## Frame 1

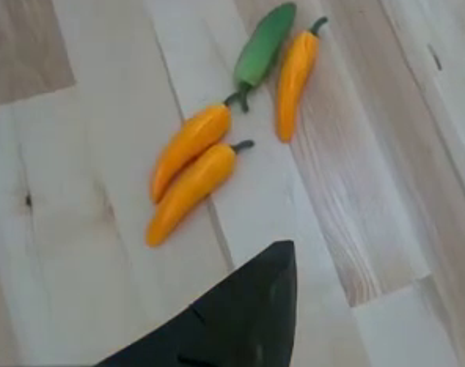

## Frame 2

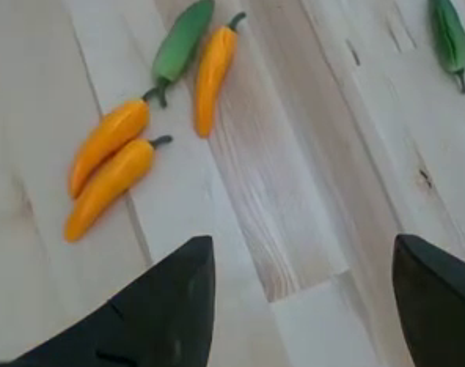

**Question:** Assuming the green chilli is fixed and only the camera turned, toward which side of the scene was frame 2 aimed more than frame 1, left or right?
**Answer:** right

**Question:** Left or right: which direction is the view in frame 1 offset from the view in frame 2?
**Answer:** left

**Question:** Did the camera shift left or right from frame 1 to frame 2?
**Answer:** right

